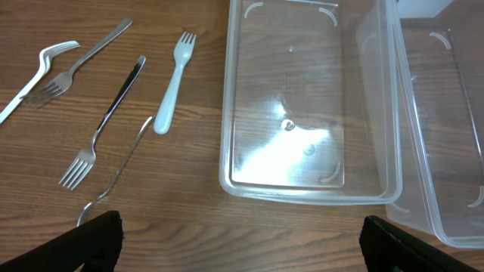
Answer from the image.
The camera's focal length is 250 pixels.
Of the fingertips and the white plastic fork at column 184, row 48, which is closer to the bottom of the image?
The fingertips are nearer the bottom of the image than the white plastic fork at column 184, row 48.
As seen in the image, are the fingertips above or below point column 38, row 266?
The fingertips appear above point column 38, row 266 in the image.
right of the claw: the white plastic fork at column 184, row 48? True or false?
false
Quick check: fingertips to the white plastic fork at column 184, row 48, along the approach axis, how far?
0.308 m ahead.
